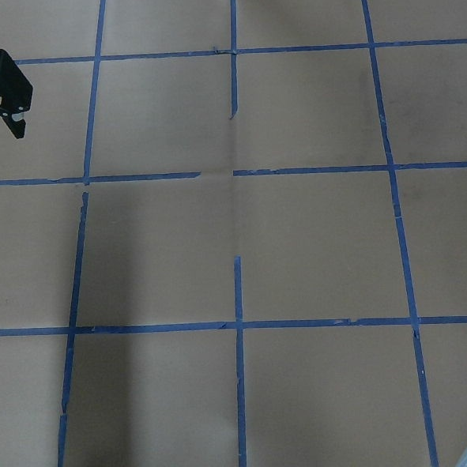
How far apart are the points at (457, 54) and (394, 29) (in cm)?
11.5
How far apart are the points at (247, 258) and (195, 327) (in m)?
0.13
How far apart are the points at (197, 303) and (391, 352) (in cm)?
27.8
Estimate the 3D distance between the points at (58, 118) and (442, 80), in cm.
66.0
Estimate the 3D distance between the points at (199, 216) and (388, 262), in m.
0.29
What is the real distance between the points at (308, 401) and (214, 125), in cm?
44.8
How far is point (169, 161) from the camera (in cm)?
90.2
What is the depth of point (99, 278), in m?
0.83
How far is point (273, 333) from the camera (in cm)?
77.7
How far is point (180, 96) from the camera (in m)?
0.95
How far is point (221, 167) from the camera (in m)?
0.89
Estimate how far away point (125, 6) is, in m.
1.04
